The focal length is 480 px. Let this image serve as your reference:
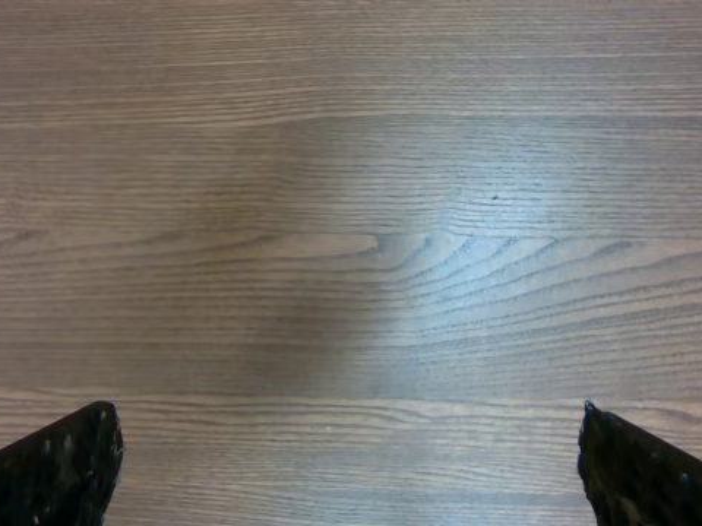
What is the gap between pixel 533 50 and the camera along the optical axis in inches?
13.62

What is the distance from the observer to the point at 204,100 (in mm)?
355

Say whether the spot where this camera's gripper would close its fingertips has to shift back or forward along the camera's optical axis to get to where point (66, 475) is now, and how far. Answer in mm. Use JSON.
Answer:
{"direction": "back", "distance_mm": 18}

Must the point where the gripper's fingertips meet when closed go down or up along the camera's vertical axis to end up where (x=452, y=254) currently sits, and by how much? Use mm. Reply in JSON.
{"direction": "up", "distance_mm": 40}

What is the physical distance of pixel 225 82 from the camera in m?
0.354

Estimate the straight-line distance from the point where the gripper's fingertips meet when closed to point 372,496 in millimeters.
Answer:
302

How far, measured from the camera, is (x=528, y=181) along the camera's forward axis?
13.73 inches

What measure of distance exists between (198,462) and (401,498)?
0.158 metres

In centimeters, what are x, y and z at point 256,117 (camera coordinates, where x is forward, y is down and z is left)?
(35.4, -10.8, 7.0)

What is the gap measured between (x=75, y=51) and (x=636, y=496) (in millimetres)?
428

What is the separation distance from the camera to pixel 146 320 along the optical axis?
361 mm

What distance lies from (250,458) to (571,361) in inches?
9.94

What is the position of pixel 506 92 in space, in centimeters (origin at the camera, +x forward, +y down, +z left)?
(34.7, -12.5, -11.5)

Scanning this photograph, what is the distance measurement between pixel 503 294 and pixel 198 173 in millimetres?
245

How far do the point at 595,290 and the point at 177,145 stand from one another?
13.00 inches

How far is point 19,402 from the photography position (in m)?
0.367

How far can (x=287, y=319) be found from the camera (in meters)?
0.358

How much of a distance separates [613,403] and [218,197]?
0.334 m

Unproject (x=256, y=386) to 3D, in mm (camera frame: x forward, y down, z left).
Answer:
(360, 93, 71)

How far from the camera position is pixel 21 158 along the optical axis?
36.1cm

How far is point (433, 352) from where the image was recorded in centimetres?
35.5

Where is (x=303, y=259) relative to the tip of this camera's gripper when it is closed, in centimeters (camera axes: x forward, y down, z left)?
(26.1, -3.7, 3.6)
